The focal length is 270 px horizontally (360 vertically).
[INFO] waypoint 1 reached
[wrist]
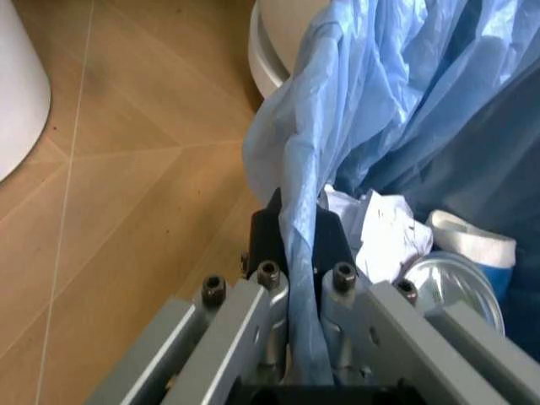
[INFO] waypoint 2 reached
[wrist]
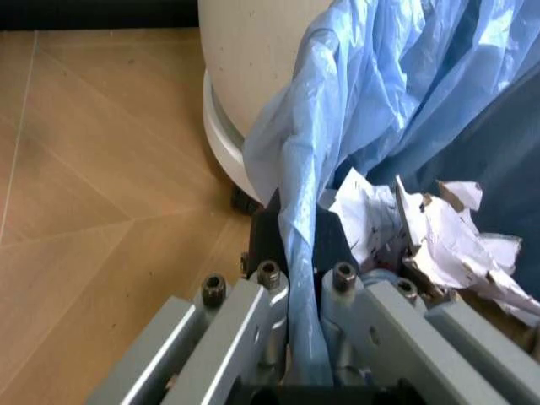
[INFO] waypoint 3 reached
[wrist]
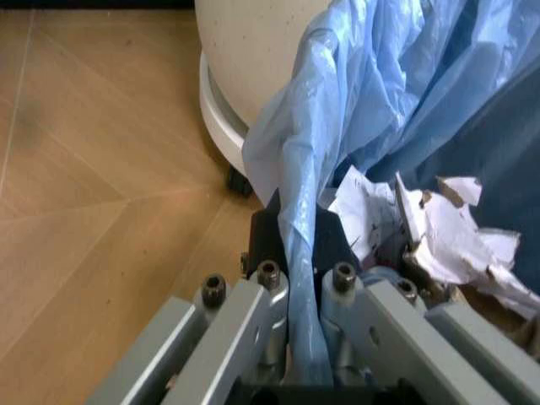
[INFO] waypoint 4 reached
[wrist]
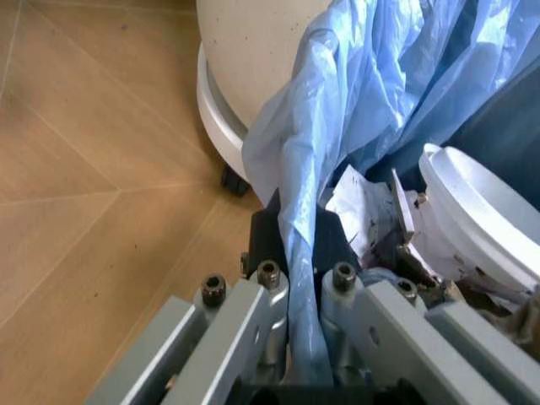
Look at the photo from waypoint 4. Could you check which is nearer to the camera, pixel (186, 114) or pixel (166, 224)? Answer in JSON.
{"answer": "pixel (166, 224)"}

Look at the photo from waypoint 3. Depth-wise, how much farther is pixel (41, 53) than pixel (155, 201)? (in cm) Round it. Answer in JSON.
{"answer_cm": 9}

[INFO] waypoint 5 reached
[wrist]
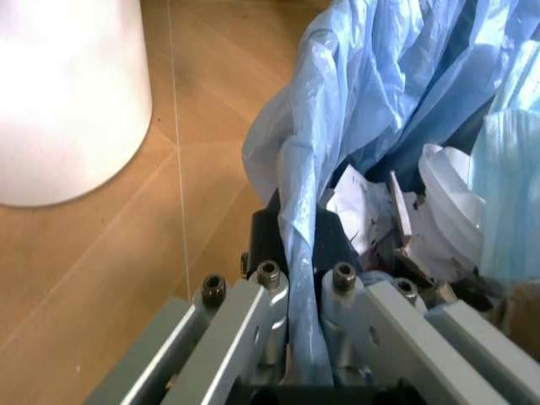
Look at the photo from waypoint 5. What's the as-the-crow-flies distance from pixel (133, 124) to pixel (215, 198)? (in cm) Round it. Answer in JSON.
{"answer_cm": 17}

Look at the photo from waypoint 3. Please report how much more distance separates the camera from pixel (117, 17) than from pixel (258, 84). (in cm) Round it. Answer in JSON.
{"answer_cm": 31}

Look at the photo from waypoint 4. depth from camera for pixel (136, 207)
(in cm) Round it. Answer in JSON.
{"answer_cm": 46}

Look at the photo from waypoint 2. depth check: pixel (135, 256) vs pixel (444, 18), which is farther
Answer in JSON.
{"answer": "pixel (135, 256)"}

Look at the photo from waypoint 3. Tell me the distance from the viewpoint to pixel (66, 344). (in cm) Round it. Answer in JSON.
{"answer_cm": 38}

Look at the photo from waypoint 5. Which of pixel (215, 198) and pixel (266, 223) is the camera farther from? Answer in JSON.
{"answer": "pixel (215, 198)"}

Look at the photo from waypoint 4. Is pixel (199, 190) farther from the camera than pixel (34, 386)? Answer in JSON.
{"answer": true}

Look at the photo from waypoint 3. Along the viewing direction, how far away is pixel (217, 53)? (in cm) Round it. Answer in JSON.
{"answer_cm": 37}

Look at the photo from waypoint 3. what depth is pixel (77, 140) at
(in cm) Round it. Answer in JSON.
{"answer_cm": 51}

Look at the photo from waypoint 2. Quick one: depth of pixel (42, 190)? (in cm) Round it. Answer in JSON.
{"answer_cm": 47}

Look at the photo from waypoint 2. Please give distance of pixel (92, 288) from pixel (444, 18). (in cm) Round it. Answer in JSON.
{"answer_cm": 49}

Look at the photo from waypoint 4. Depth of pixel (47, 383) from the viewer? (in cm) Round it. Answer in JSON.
{"answer_cm": 35}

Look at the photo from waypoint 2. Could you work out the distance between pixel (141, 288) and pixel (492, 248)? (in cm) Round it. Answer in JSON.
{"answer_cm": 44}

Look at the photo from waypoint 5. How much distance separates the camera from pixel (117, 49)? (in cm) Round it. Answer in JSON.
{"answer_cm": 36}

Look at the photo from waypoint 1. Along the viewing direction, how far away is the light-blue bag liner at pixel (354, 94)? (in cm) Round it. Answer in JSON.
{"answer_cm": 16}

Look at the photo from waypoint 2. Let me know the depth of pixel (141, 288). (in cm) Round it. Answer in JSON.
{"answer_cm": 44}

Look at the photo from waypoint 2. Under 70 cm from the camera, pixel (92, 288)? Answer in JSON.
{"answer": true}

